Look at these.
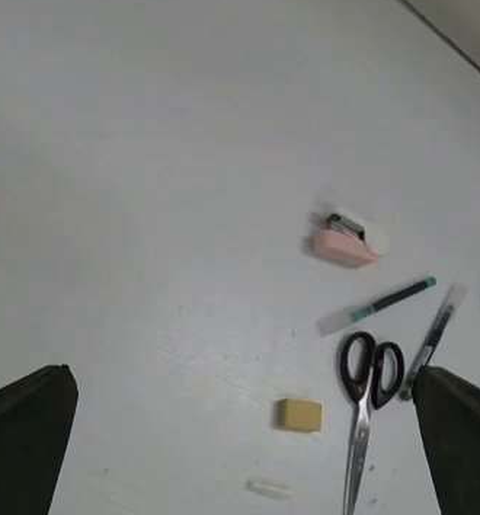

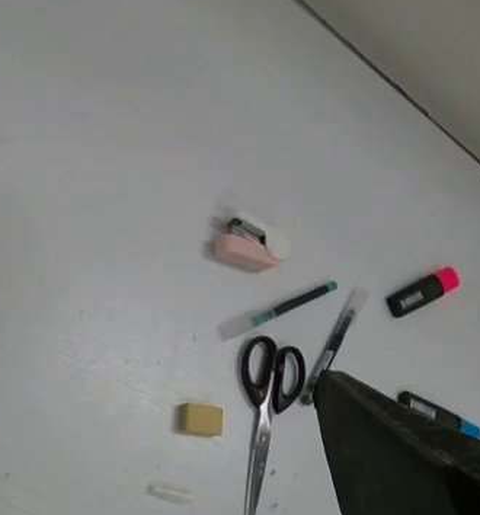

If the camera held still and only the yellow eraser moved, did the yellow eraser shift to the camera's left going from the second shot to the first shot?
No.
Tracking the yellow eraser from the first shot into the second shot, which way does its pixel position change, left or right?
Left.
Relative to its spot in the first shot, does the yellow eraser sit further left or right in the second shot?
Left.
